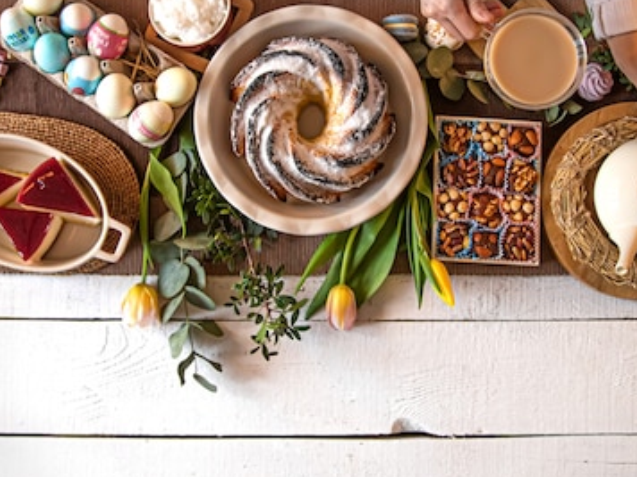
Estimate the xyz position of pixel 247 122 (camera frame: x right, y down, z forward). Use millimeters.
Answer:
(-98, -161, 1103)

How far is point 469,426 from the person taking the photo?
1264mm

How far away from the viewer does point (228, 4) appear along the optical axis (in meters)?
1.16

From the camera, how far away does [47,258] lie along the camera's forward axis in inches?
47.3

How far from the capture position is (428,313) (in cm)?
125

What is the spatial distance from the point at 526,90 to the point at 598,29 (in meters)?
0.13

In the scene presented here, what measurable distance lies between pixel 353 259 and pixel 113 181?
379 mm

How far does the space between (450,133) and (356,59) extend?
19 centimetres

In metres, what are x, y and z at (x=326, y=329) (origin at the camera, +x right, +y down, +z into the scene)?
(0.01, 0.14, 1.25)

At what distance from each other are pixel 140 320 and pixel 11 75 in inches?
16.8

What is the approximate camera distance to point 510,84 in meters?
1.16

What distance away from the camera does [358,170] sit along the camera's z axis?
111 cm

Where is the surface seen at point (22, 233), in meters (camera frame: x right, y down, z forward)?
(-0.42, -0.01, 1.15)

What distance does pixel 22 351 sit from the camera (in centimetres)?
125

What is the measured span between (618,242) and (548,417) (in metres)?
0.33

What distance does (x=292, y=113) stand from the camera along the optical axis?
1.11 meters

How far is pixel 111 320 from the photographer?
1.25 meters

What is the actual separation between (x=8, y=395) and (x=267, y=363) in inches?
15.9
